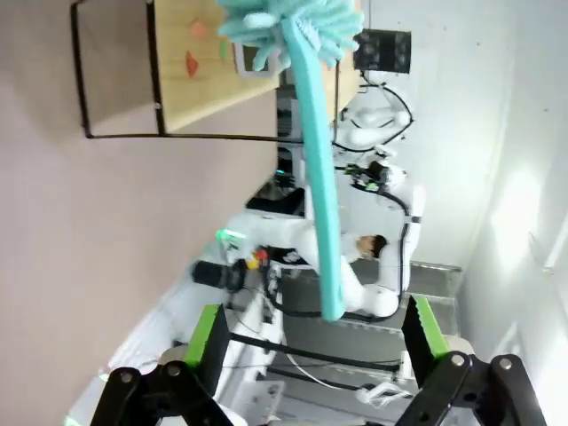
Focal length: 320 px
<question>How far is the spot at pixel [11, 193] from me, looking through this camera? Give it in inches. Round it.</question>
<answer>Approximately 12 in.</answer>
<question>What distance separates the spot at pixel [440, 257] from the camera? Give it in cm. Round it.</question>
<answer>I'd say 404 cm.</answer>
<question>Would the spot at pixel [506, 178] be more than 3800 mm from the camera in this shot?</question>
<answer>No</answer>
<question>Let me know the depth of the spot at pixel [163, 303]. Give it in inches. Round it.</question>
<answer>Close to 35 in.</answer>
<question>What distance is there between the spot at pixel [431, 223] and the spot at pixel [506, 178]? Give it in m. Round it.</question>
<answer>My estimate is 1.22 m.</answer>
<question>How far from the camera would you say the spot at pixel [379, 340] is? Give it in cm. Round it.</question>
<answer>Roughly 323 cm from the viewpoint.</answer>
